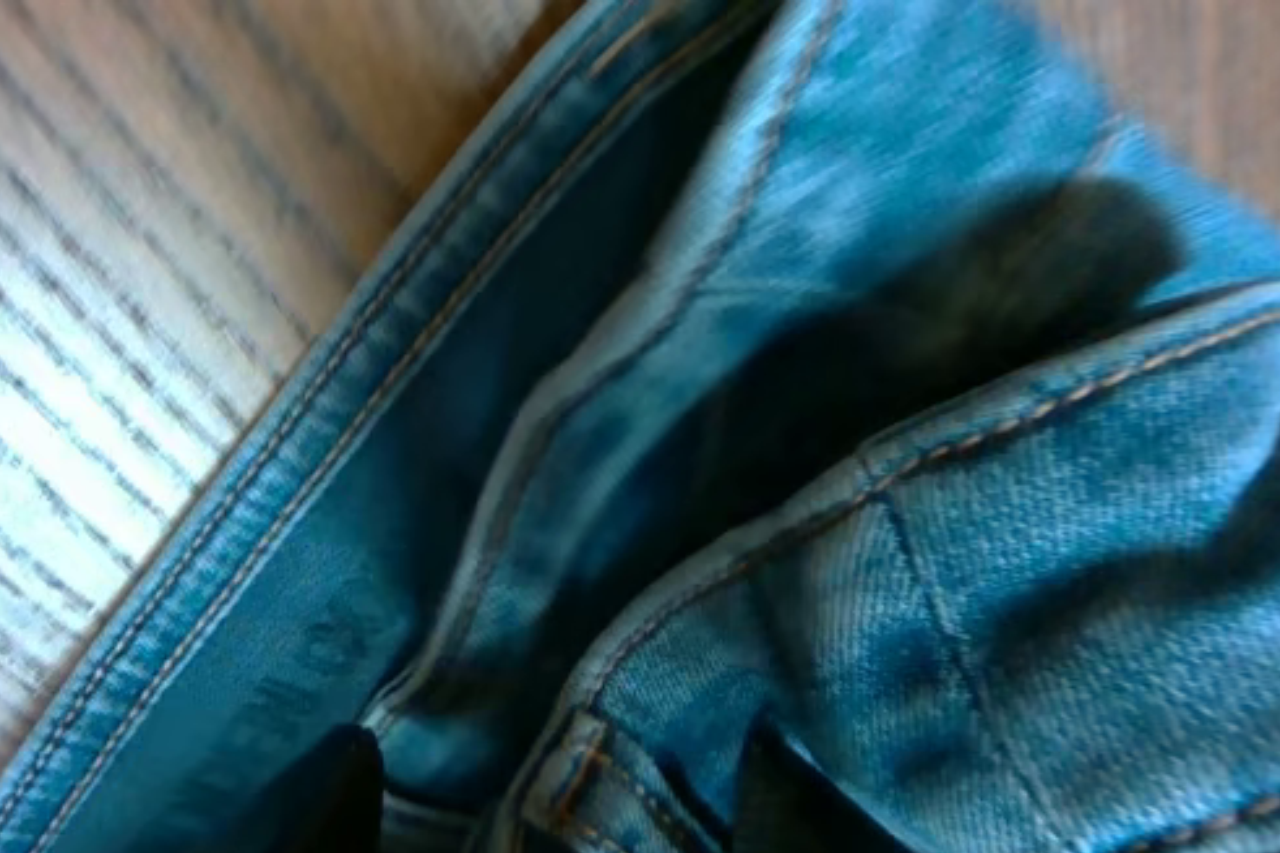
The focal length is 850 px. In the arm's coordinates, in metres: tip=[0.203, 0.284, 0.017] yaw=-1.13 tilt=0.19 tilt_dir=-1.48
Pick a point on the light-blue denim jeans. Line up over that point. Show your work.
Light-blue denim jeans: at (796, 504)
Spot straight below the gripper: (531, 661)
Gap right in the image ~ 0.033 m
Gap up in the image ~ 0.022 m
Image right, in the arm's axes = (cos(yaw), sin(yaw)) = (cos(-1.13), sin(-1.13)) = (0.427, -0.904)
Image up, in the arm's axes = (-sin(yaw), cos(yaw)) = (0.904, 0.427)
Move = gap right * image right + gap up * image up = 0.033 * (0.427, -0.904) + 0.022 * (0.904, 0.427) = (0.034, -0.020) m
New position = tip + move = (0.203, 0.284) + (0.034, -0.020) = (0.237, 0.264) m
Length of the move = sqrt(0.034**2 + (-0.020)**2) = 0.039 m
Lined up before the move (within 0.02 m)? 0.039 >= 0.02, so no
